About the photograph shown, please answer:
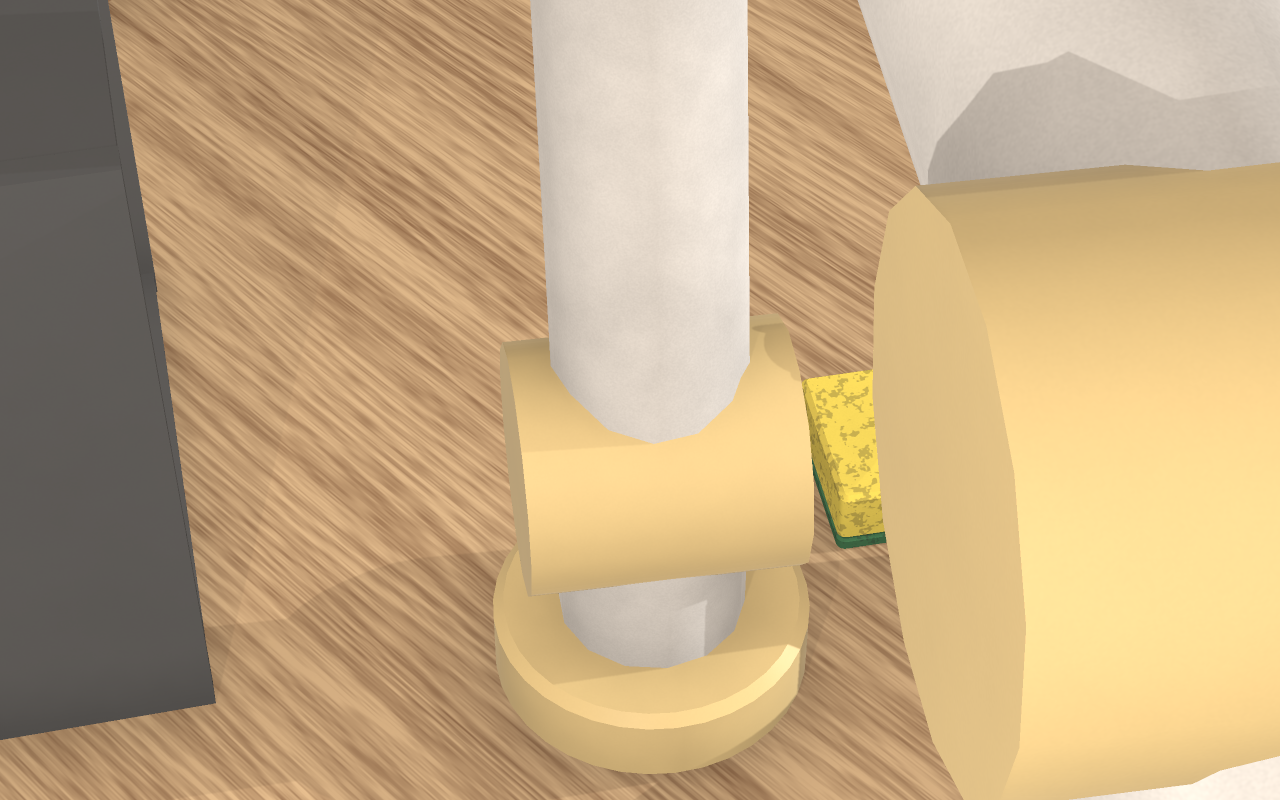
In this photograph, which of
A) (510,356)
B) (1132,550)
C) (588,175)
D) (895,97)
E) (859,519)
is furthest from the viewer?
(859,519)

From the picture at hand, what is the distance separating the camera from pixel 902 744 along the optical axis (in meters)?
1.01

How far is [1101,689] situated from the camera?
0.36 metres

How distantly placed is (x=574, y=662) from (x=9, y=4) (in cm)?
30.8

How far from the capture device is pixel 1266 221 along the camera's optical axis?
1.206 ft

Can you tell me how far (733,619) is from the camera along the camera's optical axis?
39.17 inches

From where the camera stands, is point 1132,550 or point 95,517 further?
point 95,517

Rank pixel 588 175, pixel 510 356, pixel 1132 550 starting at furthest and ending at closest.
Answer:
pixel 510 356 → pixel 588 175 → pixel 1132 550

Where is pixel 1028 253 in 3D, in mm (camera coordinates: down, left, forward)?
(-20, -52, 363)

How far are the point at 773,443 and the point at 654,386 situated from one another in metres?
0.05

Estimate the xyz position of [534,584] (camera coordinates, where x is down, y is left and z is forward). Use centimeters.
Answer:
(6.4, 3.6, 93.1)

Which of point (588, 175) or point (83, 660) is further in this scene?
point (83, 660)

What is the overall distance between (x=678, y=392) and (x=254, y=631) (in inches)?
9.22

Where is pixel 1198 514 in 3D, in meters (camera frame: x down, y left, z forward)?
(0.015, -0.072, 0.350)

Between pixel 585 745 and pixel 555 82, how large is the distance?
0.27 meters

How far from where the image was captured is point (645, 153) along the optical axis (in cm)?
84.9

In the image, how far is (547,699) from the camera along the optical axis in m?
0.98

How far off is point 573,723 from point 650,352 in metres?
0.17

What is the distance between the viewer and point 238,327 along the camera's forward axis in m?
1.16

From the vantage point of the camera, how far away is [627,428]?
91.0 cm

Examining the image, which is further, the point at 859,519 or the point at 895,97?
the point at 859,519

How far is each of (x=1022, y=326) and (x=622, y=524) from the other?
56.8cm

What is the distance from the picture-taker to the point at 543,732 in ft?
3.28
